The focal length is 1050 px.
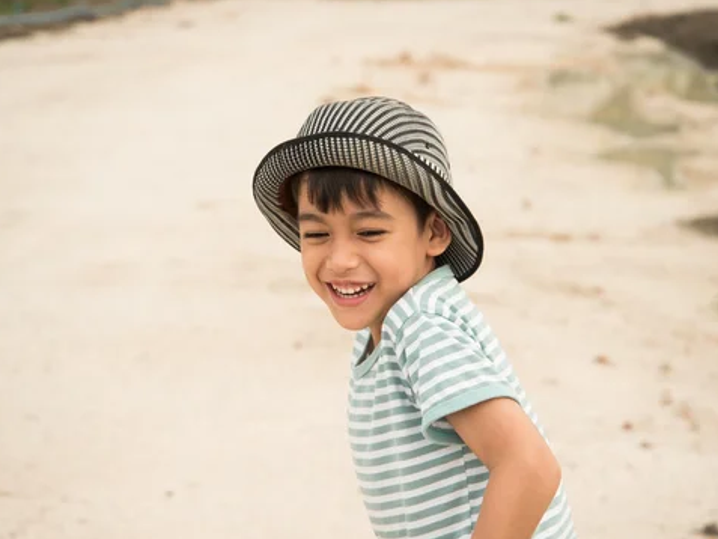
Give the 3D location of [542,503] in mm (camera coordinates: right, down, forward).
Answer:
(233, 297, 1324)

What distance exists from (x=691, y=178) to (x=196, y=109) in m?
3.61

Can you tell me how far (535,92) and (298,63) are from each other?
2.32 m

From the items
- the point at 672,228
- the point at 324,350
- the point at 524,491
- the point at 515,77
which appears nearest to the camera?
the point at 524,491

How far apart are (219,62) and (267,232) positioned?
5217 mm

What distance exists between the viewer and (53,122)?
7390mm

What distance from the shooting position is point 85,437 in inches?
125

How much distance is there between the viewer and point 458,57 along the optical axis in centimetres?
1005

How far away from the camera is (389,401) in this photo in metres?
1.48

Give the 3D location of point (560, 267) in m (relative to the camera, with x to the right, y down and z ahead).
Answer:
(0.89, -0.01, 4.60)

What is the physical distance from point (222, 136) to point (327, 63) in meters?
2.93

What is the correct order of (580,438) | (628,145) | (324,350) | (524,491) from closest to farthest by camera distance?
(524,491)
(580,438)
(324,350)
(628,145)

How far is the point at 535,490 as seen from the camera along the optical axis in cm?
132

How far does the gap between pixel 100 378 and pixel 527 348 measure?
58.9 inches

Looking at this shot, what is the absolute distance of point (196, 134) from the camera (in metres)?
6.97

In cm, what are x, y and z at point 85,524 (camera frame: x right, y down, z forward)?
(-70, 65, 268)

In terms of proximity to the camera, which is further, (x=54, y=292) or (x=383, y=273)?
(x=54, y=292)

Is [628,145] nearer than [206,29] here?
Yes

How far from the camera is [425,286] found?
1.51 m

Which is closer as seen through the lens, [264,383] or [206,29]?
[264,383]

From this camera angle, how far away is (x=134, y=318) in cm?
407

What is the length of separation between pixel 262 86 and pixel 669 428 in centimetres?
594

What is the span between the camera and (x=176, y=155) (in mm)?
6472
